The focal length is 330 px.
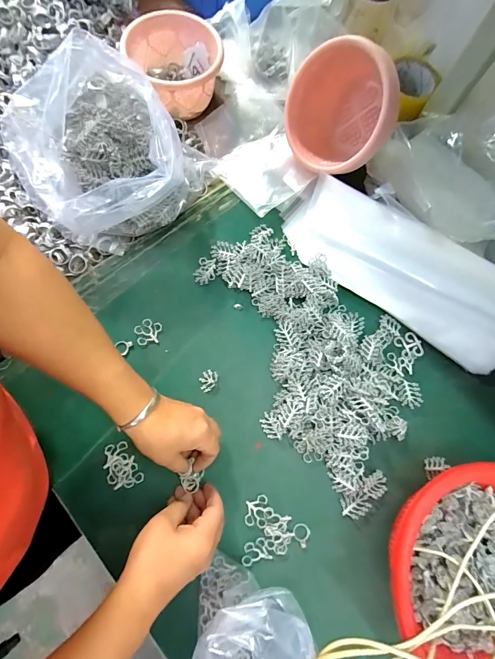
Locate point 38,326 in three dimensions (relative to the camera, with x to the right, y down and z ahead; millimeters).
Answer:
(-170, -3, 267)

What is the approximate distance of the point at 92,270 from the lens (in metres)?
0.461

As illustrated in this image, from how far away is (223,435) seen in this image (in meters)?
0.420

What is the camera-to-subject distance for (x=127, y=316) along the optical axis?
44.5 cm

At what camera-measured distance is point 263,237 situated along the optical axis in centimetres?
48.2

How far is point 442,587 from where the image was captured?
0.369 m

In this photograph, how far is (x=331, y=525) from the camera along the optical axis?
15.90 inches

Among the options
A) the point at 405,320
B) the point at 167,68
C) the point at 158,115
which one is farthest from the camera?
the point at 167,68

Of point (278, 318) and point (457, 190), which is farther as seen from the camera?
point (457, 190)

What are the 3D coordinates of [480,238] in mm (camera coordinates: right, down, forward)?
(356, -139, 502)

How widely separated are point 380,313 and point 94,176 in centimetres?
43.6

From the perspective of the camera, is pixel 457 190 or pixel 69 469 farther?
pixel 457 190

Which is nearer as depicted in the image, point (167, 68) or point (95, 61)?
point (95, 61)

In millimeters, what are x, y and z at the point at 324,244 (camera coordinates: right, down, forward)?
(109, -120, 464)

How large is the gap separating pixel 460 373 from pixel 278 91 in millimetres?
519

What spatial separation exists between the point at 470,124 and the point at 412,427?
462 mm

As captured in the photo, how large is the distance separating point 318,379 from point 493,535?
259 mm

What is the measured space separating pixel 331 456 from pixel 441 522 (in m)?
0.145

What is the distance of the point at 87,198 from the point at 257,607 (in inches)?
17.64

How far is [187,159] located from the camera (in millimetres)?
463

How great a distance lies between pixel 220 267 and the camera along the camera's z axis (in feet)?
1.556

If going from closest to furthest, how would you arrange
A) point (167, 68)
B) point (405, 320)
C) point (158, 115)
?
point (158, 115), point (405, 320), point (167, 68)

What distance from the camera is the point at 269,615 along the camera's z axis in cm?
26.4
